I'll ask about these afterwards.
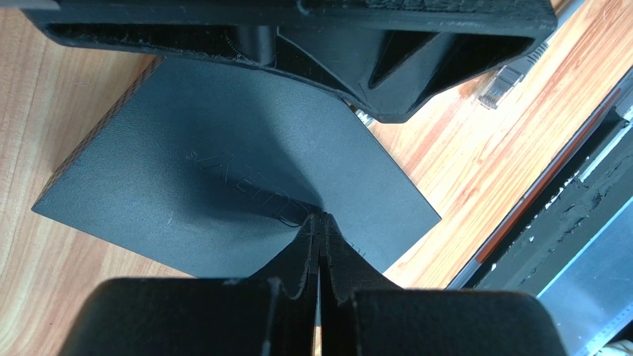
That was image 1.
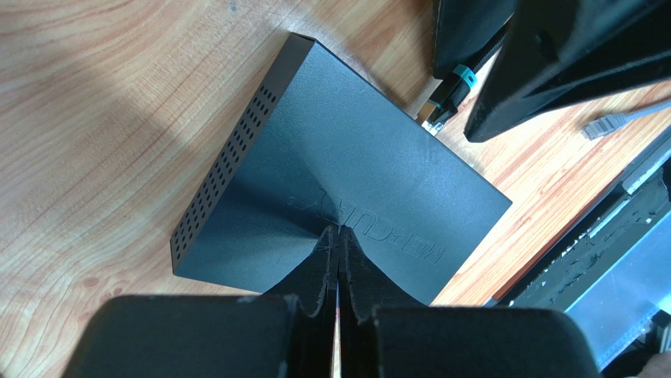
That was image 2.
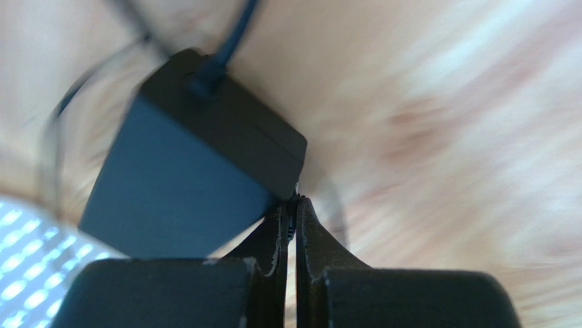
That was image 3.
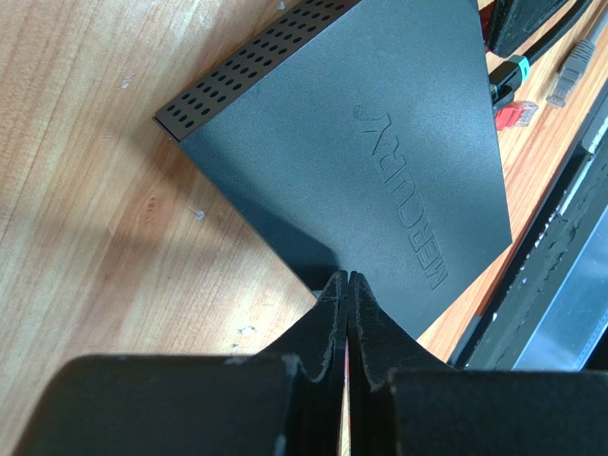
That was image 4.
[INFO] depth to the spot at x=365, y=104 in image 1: 11 centimetres
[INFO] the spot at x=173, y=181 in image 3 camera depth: 12 centimetres
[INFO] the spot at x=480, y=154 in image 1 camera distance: 21 centimetres
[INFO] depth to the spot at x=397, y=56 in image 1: 9 centimetres
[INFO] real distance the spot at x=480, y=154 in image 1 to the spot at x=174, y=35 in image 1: 20 centimetres
